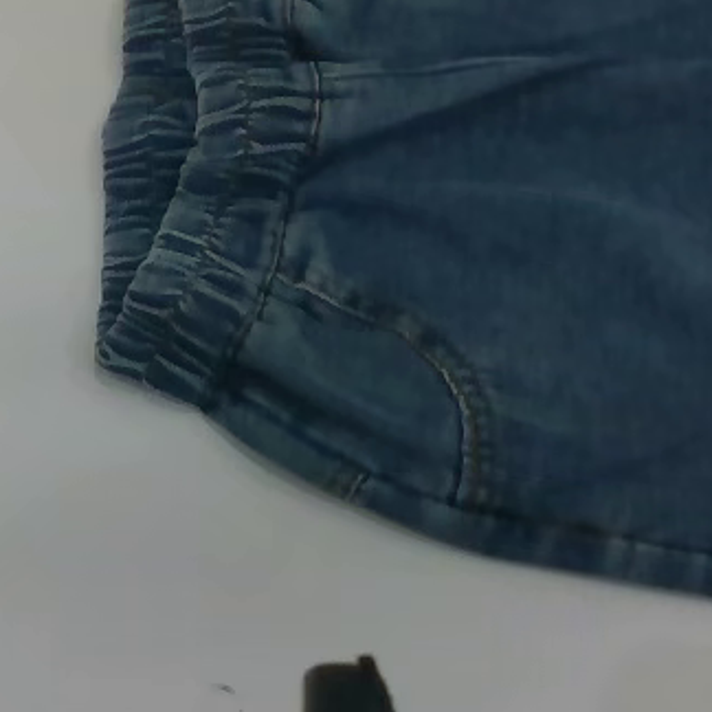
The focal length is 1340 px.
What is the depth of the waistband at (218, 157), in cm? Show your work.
Actual size ≈ 7.4 cm
Edge pixels: (105, 145), (301, 166)
Size in the image = √((301 - 105)² + (166 - 145)²) = 197 px
Depth = focal length × actual size / size in the image = 1340 × 7.4 / 197 = 50.3 cm
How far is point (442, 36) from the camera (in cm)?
50.2
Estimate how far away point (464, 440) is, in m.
0.43
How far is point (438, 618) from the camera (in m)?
0.40
